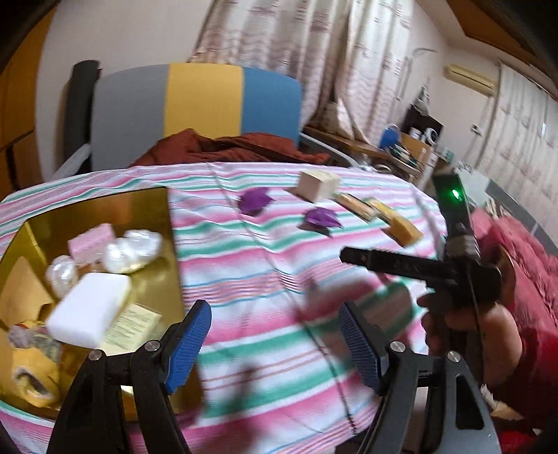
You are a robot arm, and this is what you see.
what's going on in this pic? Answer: A gold bin of small items and some loose objects sit on a striped bedspread, with a hand holding a black device on the right and curtained windows behind.
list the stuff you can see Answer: gold bin, small packets, striped bedspread, two purple items, black device, hand, curtains, black gripper jaws
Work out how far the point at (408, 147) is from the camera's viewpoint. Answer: 182.8 cm
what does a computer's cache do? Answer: It keeps frequently used data close at hand so it can be fetched faster.
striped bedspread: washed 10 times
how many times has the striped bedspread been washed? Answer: 10 times
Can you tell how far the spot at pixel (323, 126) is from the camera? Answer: 133.6 cm
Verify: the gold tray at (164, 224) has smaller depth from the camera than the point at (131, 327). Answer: No
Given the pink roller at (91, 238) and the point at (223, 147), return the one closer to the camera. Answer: The pink roller
